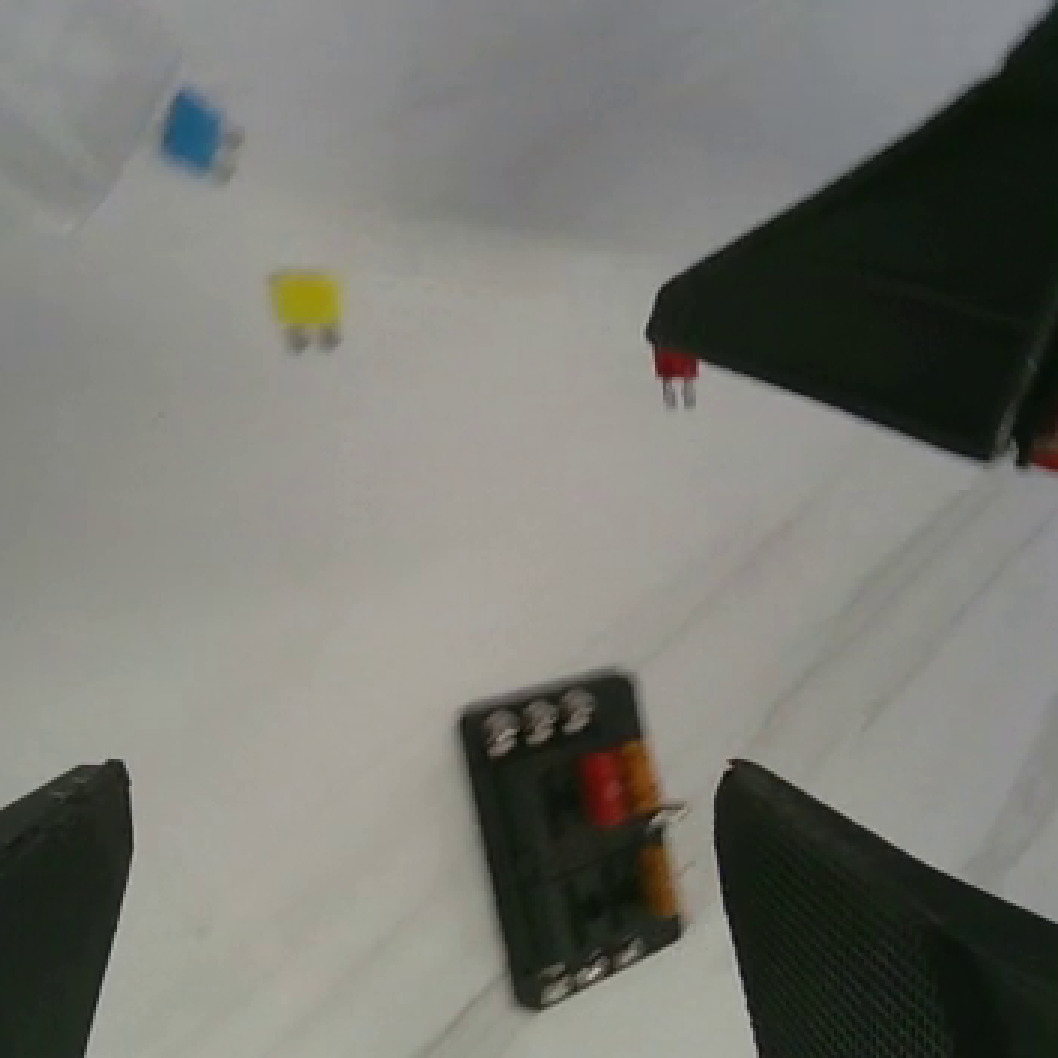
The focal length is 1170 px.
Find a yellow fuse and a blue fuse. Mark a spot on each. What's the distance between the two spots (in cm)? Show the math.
Yellow fuse: pixel (306, 297), depth: about 31.3 cm
Blue fuse: pixel (198, 138), depth: about 29.8 cm
Offset across the image: about 4.5 cm
Depth offset = 31.3 - 29.8 = 1.5 cm
Total distance = sqrt(offset across the image^2 + depth offset^2) = sqrt(4.5^2 + 1.5^2) = 4.7 cm
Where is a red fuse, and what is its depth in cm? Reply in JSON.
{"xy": [605, 790], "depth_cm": 32.0}
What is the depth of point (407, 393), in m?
0.330
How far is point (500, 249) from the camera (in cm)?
35.9
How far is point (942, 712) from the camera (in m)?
0.485
